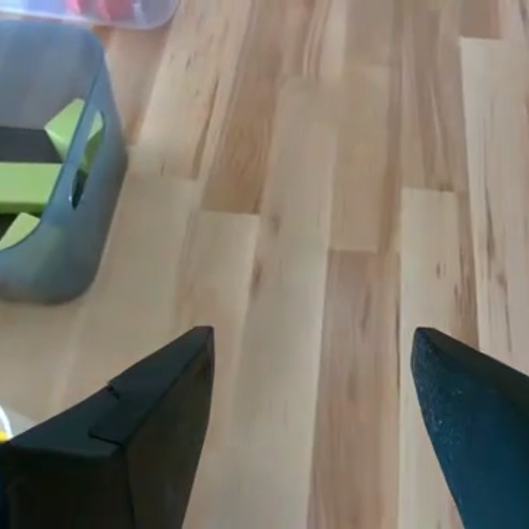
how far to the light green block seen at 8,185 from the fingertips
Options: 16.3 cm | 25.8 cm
25.8 cm
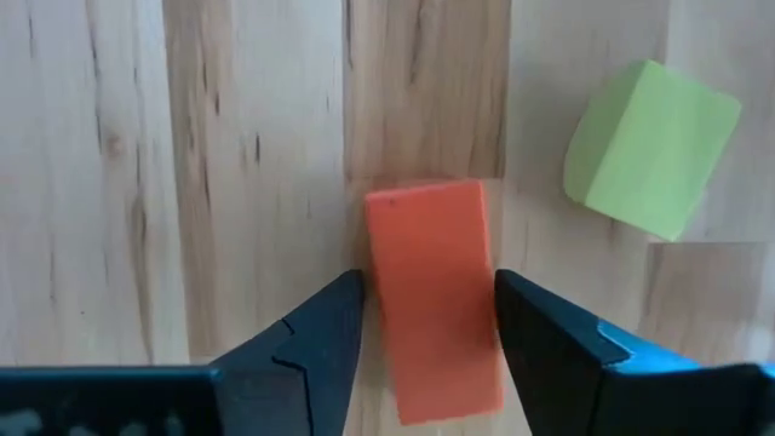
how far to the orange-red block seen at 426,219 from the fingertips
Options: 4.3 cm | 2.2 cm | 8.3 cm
2.2 cm
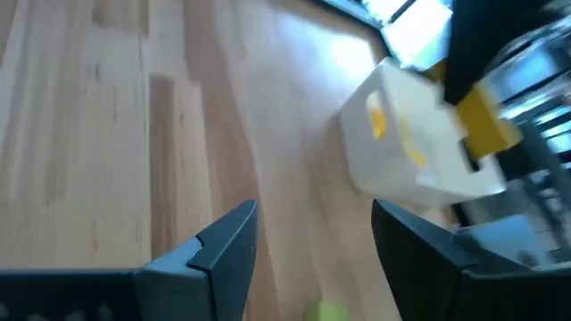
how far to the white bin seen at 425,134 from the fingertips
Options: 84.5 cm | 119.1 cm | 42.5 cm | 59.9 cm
42.5 cm
